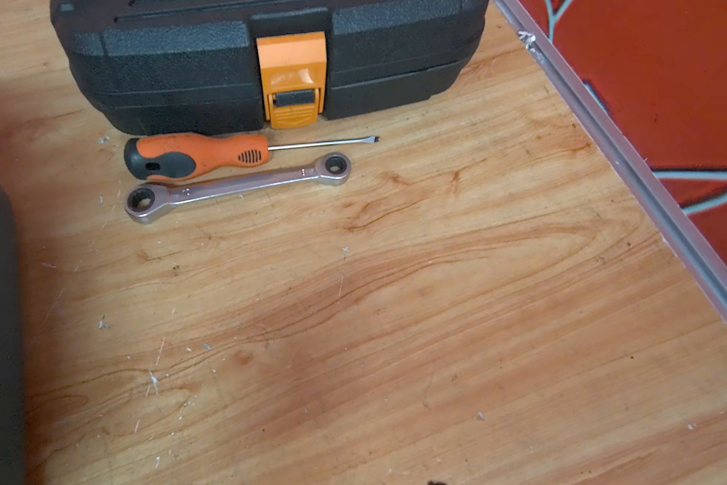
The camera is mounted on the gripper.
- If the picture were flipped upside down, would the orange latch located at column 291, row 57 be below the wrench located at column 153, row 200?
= yes
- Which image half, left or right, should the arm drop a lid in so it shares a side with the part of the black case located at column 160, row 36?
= left
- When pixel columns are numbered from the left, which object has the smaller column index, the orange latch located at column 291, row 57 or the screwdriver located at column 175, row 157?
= the screwdriver
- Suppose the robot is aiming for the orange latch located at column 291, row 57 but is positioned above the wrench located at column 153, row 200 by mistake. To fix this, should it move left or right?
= right
